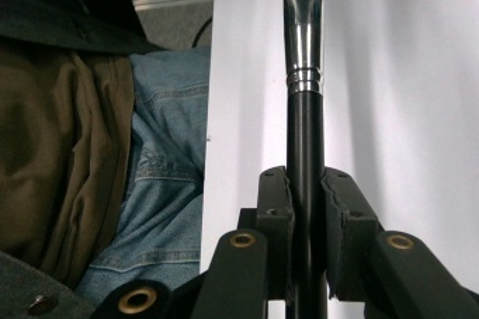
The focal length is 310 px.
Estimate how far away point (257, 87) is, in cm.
20.8
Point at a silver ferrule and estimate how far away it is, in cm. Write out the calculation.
Pixel: (299, 62)
Edge pixels: (285, 47), (320, 46)
Apparent size = sqrt((320 - 285)^2 + (47 - 46)^2) = 35 px
Actual size: about 1.1 cm
Depth = focal length * actual size / apparent size = 310 * 1.1 / 35 = 9.7 cm
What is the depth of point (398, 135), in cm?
18.1
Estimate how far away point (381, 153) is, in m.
0.18
